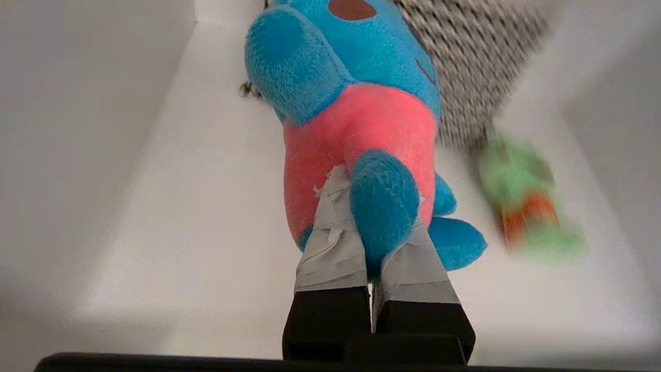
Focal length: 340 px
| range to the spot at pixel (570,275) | 490mm |
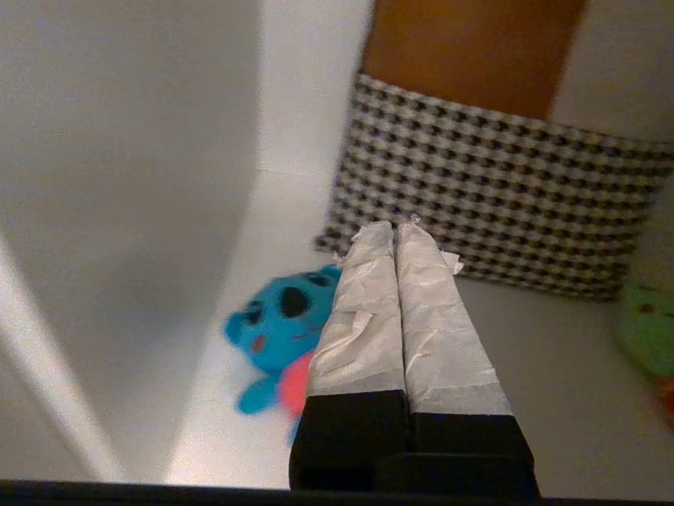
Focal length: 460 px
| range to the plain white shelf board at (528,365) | 511mm |
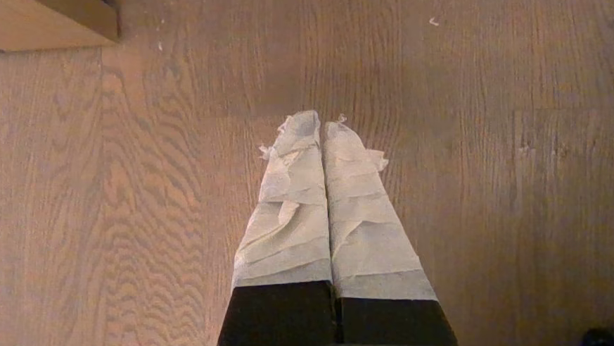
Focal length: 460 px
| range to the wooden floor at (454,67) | 571mm |
